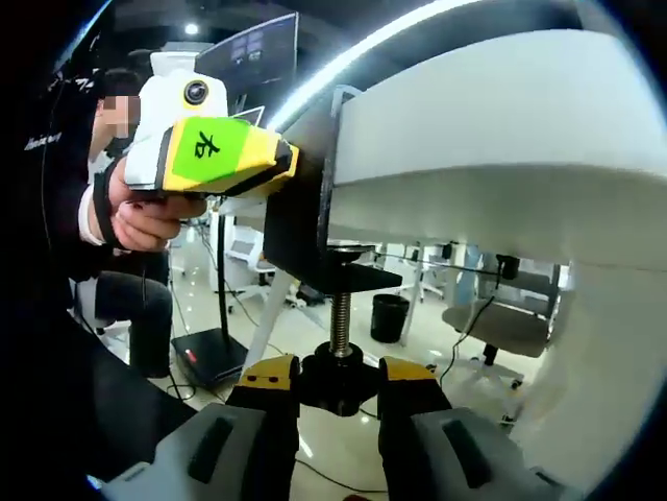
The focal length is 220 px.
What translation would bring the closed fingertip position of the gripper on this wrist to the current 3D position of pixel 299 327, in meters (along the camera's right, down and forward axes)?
(-0.319, 0.486, 1.355)

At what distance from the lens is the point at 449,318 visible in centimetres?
82.9

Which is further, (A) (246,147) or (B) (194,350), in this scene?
(B) (194,350)

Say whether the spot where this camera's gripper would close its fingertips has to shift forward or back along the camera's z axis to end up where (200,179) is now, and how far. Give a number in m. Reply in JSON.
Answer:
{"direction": "back", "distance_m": 0.064}

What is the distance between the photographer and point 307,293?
201.1 cm

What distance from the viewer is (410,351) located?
1.277 metres

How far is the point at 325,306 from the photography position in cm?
196.0

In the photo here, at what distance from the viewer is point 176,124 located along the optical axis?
61mm

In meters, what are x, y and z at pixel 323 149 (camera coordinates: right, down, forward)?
(-0.006, -0.033, 0.068)

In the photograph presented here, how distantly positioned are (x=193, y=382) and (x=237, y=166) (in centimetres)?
105.0

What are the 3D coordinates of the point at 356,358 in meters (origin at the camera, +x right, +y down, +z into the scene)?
(0.006, 0.049, 0.093)

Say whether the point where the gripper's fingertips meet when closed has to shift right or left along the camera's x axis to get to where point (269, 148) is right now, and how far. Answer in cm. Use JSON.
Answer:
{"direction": "left", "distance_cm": 3.4}

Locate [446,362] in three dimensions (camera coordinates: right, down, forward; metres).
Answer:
(0.630, 0.679, 1.113)

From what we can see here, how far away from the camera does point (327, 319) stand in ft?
5.514

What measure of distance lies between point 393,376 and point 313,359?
3.7 cm

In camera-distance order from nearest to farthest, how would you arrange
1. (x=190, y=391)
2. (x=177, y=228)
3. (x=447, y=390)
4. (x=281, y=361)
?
1. (x=281, y=361)
2. (x=177, y=228)
3. (x=190, y=391)
4. (x=447, y=390)

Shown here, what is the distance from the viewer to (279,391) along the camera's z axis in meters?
0.071

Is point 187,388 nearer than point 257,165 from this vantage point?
No

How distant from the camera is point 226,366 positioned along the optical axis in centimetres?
77.7

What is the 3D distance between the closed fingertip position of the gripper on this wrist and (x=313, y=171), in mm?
102

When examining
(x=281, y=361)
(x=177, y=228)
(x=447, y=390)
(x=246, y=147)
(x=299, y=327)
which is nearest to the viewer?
(x=246, y=147)

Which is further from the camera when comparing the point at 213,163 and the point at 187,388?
the point at 187,388

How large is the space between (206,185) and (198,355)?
108.5 centimetres

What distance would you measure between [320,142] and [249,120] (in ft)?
2.906

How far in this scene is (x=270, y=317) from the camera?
0.722 m

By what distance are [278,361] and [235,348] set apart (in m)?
1.080

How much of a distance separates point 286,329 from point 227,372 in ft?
2.208
